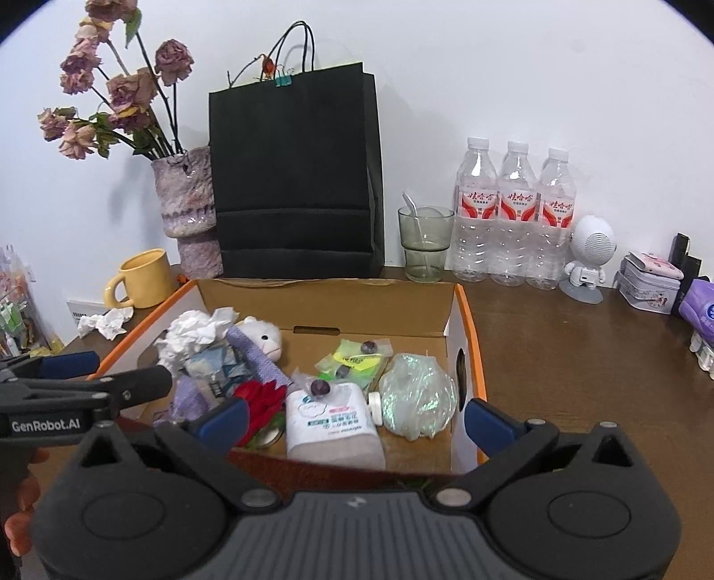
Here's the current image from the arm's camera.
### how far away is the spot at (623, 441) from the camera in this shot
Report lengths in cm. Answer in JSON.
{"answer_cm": 6}

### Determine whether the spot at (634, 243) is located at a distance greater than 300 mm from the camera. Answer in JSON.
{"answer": true}

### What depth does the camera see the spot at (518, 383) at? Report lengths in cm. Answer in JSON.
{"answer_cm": 31}

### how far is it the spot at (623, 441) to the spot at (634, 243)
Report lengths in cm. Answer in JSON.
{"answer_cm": 59}

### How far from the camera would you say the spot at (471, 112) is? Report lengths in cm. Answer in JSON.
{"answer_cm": 41}

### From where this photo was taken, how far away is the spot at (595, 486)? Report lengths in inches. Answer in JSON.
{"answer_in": 2}

